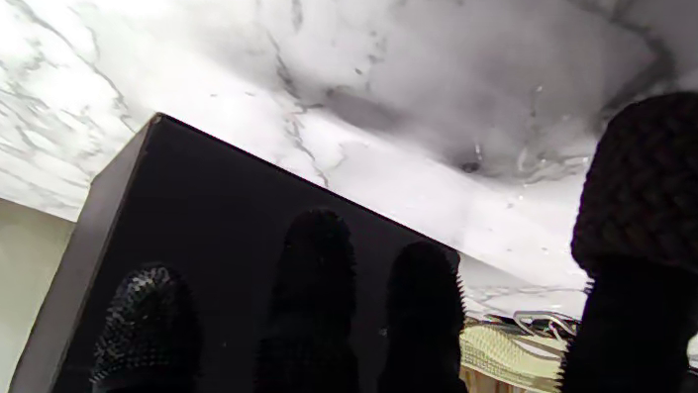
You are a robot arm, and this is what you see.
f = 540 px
Measured from the camera, the dark belt at (647, 179) is 88 mm away.
The camera sees the spot at (80, 78) at a depth of 179 mm.
In this image, the depth of the box wall at (191, 200) is roughly 185 mm.
The real-world distance between the dark belt at (647, 179) and the box wall at (191, 200) is approximately 141 mm.
Of the spot at (622, 85) and the spot at (523, 383), the one sitting further away is the spot at (523, 383).
The spot at (374, 169) lies at roughly 183 mm from the camera.
Between the spot at (494, 45) and the spot at (232, 315), the lens is nearest to the spot at (494, 45).
The camera is separated from the spot at (576, 48) by 99 mm.
